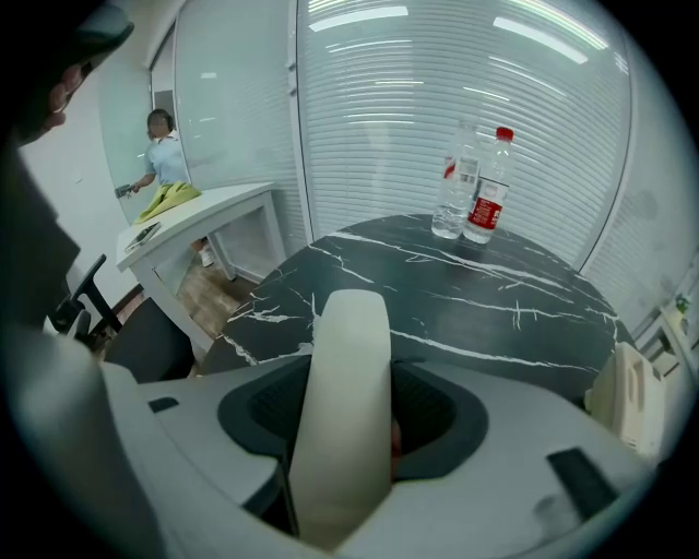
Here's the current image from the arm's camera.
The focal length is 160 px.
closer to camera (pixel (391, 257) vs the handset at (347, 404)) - The handset at (347, 404)
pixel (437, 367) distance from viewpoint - 7.8 cm
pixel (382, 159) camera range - 43.6 cm
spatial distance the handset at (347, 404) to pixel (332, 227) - 64.7 cm
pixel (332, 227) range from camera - 66.5 cm
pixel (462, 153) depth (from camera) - 19.8 cm
